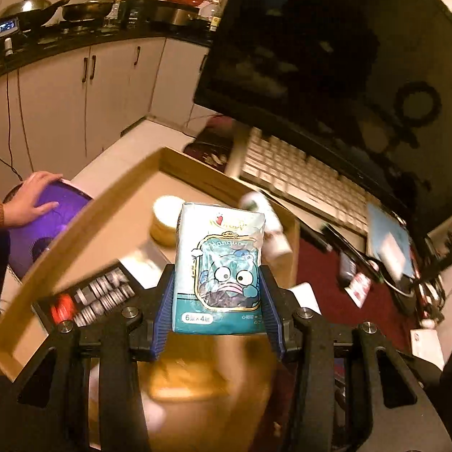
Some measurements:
### Rebuilding this photo as paper cutout layers, should the teal tissue pack be placed behind the monitor?
No.

### Would a stick that only spans the distance from the camera to the monitor be long enough to touch the teal tissue pack from the camera?
Yes.

### Would the NumPy slice img[:, img.shape[1] // 2:] include the part of the black box at (96,297)?
No.

### Calling sorted(objects, key=lambda o: o.y) on pixel coordinates with y pointing down, which is first, the monitor or the teal tissue pack?
The monitor.

